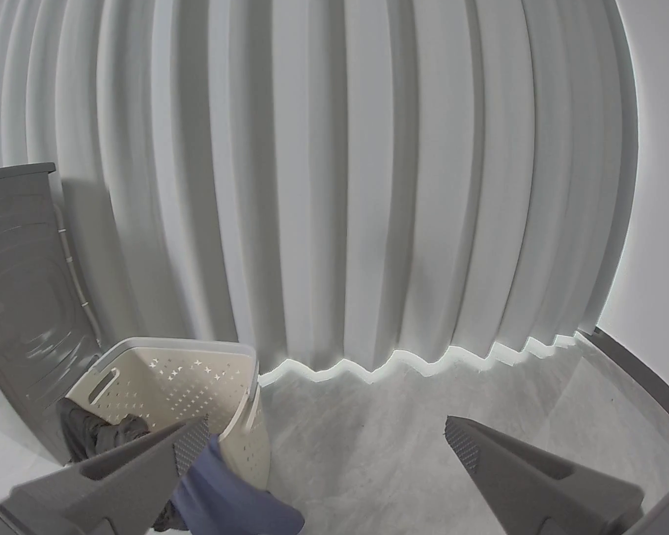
Input: Of the basket at [174, 382] and the navy garment at [227, 508], which sits deeper in the scene?
Options: the navy garment | the basket
Output: the basket
Input: For this photo, is the point at [144, 242] or the point at [272, 379] closer to the camera?
Options: the point at [272, 379] | the point at [144, 242]
Output: the point at [144, 242]
Input: The point at [249, 398] from the basket at [174, 382], distance?
Options: 66.7 cm | 139.3 cm | 31.9 cm
Output: 31.9 cm
